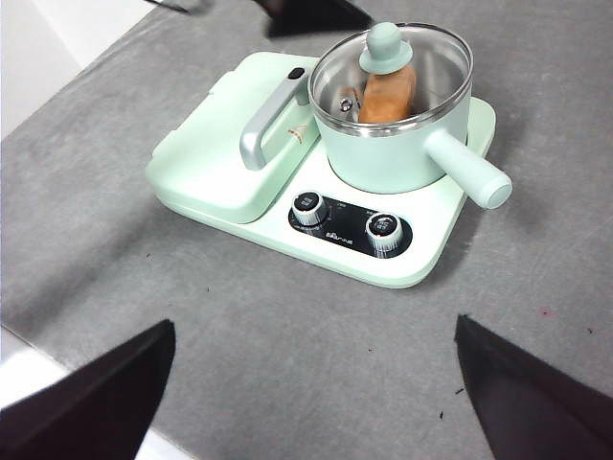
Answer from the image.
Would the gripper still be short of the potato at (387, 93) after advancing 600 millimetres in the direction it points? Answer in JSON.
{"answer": false}
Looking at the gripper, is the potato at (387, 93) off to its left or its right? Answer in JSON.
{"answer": "right"}
